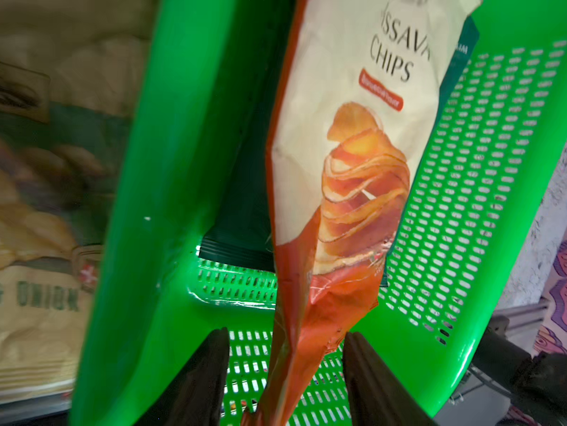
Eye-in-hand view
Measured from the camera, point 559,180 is 17 in away.
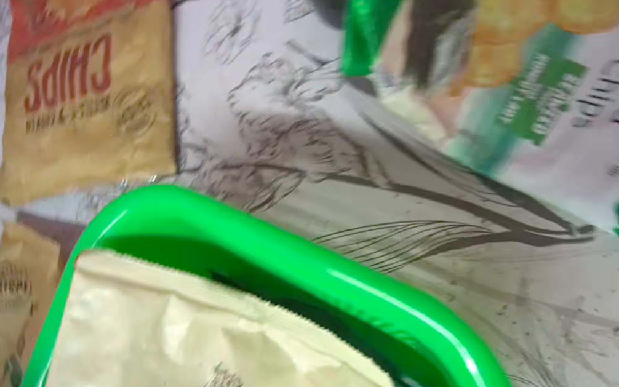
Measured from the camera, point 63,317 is 9 in away.
